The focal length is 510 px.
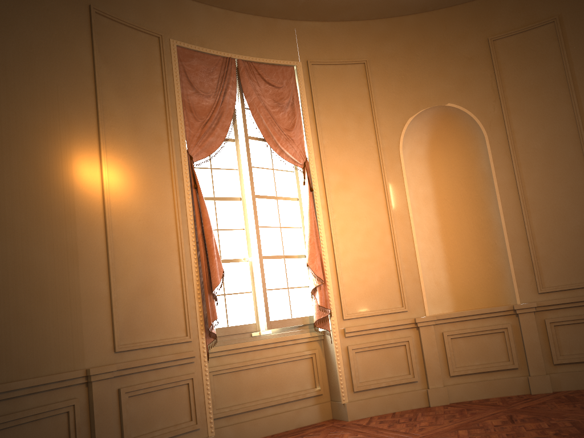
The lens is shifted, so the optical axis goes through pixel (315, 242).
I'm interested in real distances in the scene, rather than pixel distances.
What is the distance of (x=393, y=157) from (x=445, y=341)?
2023 mm

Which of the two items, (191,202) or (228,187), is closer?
(191,202)

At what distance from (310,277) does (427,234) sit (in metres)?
1.55

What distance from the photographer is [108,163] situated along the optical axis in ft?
13.1

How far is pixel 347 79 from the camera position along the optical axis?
559 cm

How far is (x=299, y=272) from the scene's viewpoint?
17.2 ft

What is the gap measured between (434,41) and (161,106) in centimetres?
313

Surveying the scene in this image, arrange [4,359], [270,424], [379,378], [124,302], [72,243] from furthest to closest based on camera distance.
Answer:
[379,378] > [270,424] > [124,302] > [72,243] > [4,359]

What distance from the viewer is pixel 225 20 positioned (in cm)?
518

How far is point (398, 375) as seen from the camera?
513cm

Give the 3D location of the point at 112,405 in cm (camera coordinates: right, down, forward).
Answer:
(-144, 115, 358)

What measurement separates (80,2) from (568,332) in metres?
5.32

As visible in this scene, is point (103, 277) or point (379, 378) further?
point (379, 378)

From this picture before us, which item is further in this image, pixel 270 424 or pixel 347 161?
pixel 347 161

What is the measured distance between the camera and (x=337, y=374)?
498 centimetres

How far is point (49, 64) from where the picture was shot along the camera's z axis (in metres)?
3.72

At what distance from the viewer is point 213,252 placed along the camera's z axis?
4410mm

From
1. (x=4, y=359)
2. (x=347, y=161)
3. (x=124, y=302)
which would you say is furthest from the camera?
(x=347, y=161)

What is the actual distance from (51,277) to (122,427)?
1.19m

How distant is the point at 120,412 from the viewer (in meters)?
3.67

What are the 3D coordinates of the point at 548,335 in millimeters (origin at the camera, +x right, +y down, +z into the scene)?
(2325, 925, 5047)

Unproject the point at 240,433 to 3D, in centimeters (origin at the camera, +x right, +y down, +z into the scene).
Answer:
(-68, 173, 460)

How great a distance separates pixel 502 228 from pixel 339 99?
2.23 metres
